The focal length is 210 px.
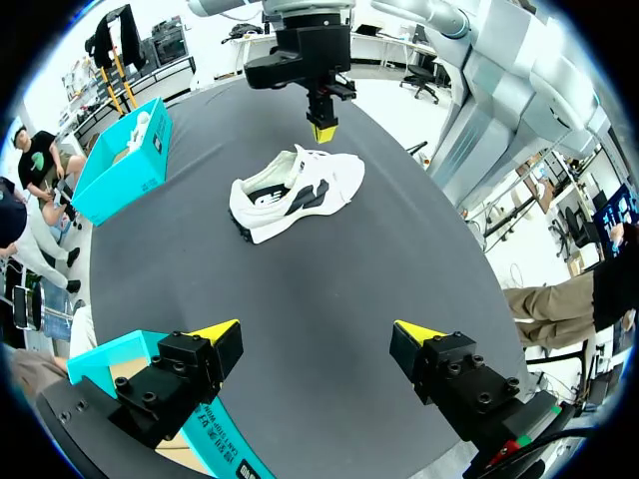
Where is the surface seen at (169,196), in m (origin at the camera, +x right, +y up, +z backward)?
(-0.371, 0.121, -0.421)

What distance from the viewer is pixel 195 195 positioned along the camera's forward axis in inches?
16.76

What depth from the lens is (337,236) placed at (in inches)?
15.89

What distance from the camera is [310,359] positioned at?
30.9 centimetres

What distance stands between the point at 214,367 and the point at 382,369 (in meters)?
0.326

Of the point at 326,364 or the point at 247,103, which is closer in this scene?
the point at 326,364

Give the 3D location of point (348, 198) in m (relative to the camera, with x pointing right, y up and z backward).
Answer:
(0.063, 0.094, -0.418)

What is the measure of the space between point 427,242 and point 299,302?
29.4cm

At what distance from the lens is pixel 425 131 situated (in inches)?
72.10

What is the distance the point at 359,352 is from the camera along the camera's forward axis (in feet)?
1.042

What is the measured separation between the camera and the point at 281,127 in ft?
1.767

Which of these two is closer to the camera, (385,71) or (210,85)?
(210,85)

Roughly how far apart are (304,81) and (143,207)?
0.497 metres

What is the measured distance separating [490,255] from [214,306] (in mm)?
1747

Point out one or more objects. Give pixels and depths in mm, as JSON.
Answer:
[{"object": "shoe", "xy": [337, 178], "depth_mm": 389}]

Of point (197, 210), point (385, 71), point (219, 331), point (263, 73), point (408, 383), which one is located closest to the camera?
point (219, 331)

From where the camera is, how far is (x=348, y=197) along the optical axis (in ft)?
1.364

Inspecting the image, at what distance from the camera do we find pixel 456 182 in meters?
0.684
